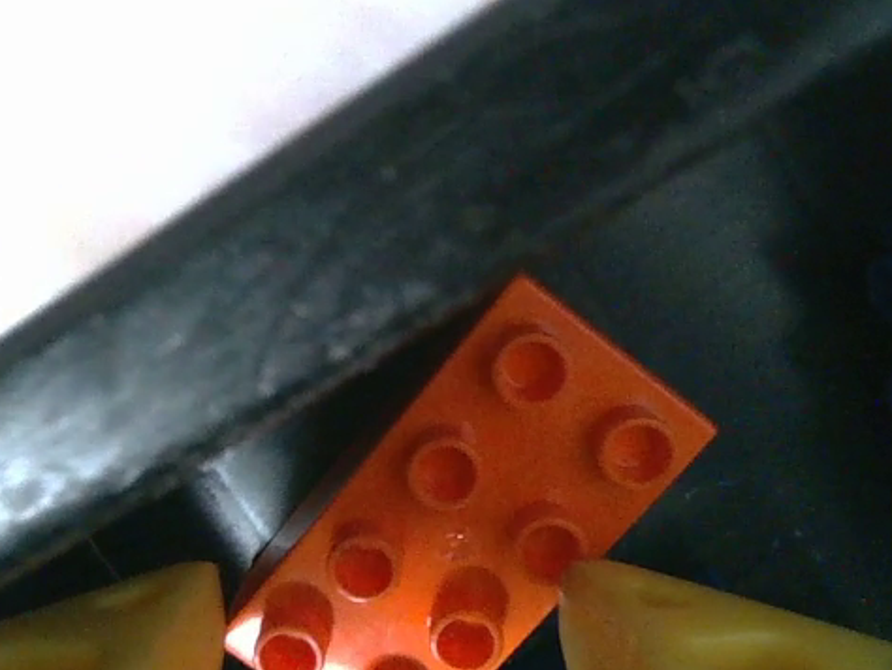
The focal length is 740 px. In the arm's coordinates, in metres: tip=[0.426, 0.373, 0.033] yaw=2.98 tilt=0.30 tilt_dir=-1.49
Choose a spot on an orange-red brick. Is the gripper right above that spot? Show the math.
Orange-red brick: at (478, 535)
Spot straight below the gripper: (398, 596)
Gap right in the picture ≈ 0.010 m
Gap up in the picture ≈ 0.009 m
Picture right, in the arm's axes = (cos(yaw), sin(yaw)) = (cos(2.98), sin(2.98)) = (-0.987, 0.161)
Picture up, in the arm's axes = (-sin(yaw), cos(yaw)) = (-0.161, -0.987)
Move = gap right × picture right + gap up × picture up = 0.010 × (-0.987, 0.161) + 0.009 × (-0.161, -0.987) = (-0.011, -0.007) m
Goal = tip + move = (0.426, 0.373) + (-0.011, -0.007) = (0.415, 0.366) m
Distance to move = √((-0.011)² + (-0.007)²) = 0.013 m
Lined up (within 0.02 m)? 0.013 < 0.02, so yes
